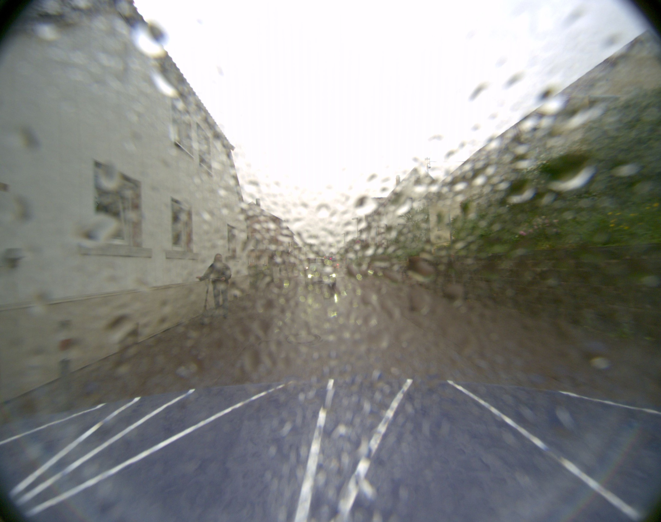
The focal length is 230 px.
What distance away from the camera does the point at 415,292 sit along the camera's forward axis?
1016cm

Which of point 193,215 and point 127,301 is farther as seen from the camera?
point 193,215

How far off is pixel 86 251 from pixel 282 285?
42.9 feet

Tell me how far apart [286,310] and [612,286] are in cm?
748

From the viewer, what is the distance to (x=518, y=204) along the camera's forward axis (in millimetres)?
6827

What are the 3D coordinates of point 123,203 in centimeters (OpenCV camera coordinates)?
(-390, -112, 434)

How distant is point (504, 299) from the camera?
598 centimetres

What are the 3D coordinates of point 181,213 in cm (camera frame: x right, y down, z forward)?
(-391, -130, 605)

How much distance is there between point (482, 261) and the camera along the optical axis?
22.7 ft

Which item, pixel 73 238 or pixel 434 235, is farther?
pixel 434 235

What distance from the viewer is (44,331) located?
9.29ft

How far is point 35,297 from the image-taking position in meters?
2.78

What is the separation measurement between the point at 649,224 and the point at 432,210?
1575cm

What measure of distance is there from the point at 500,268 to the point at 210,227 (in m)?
8.65

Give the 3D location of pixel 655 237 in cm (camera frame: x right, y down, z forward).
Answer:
(554, -45, 397)

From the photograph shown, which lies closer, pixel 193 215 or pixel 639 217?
pixel 639 217

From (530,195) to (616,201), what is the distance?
1.92 metres

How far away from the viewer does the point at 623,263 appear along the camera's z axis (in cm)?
365

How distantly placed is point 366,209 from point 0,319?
106ft

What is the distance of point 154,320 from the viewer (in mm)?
4705

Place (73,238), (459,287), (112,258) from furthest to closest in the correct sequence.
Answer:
1. (459,287)
2. (112,258)
3. (73,238)

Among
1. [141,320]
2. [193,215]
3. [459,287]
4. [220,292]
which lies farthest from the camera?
[459,287]

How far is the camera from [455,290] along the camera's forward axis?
810 cm
